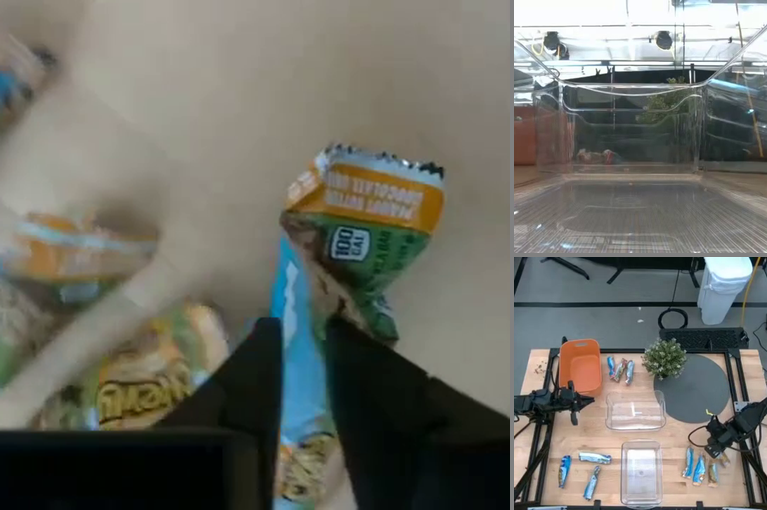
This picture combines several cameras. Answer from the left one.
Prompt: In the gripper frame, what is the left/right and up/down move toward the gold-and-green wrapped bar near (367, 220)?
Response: right by 12 mm, up by 29 mm

